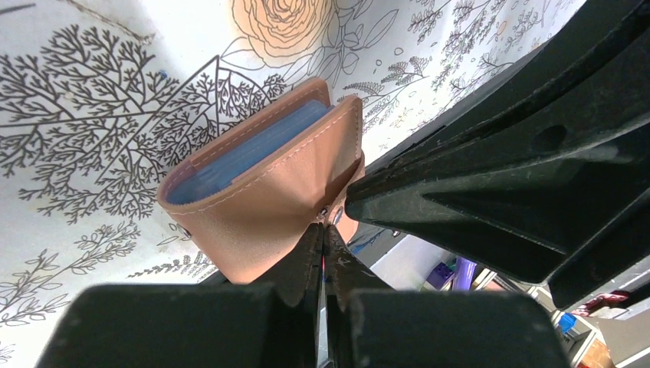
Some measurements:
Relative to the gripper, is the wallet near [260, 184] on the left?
yep

